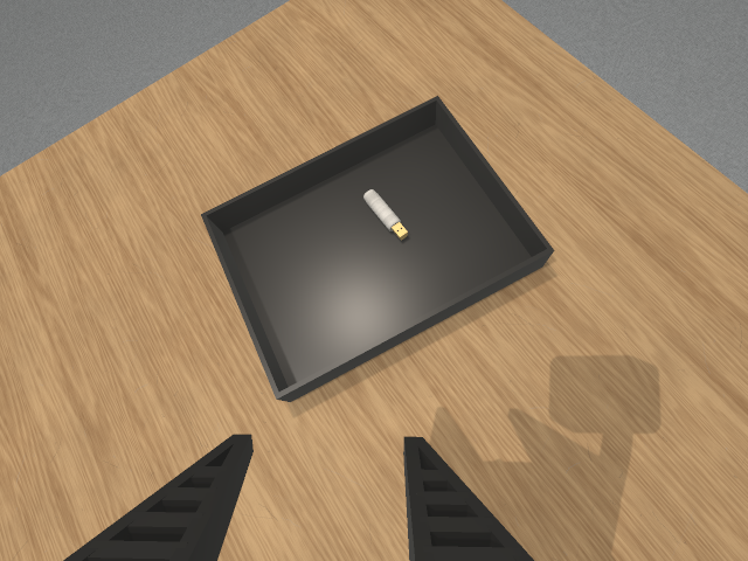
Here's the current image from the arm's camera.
Query: In a straight line, how far is the plug from the fingertips?
a. 583 millimeters
b. 387 millimeters
c. 170 millimeters
d. 257 millimeters
Result: d. 257 millimeters
Query: How far forward is point <94, 257>, measured from the fingertips along where the gripper points?
a. 273 millimeters
b. 472 millimeters
c. 158 millimeters
d. 91 millimeters
Result: a. 273 millimeters
Query: Need depth of the tray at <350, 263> from the camera.
a. 187 millimeters
b. 352 millimeters
Result: b. 352 millimeters
Query: Along the line the hand is pointing, how far ahead of the fingertips does point <246, 339> lie?
a. 460 millimeters
b. 212 millimeters
Result: b. 212 millimeters
Query: Tell me the along-axis distance from the gripper's tips to point <393, 410>.
a. 43 millimeters
b. 85 millimeters
c. 168 millimeters
d. 330 millimeters
Result: c. 168 millimeters
Query: Tell me if point <246, 339> is further right than the fingers.
a. No
b. Yes
Result: a. No
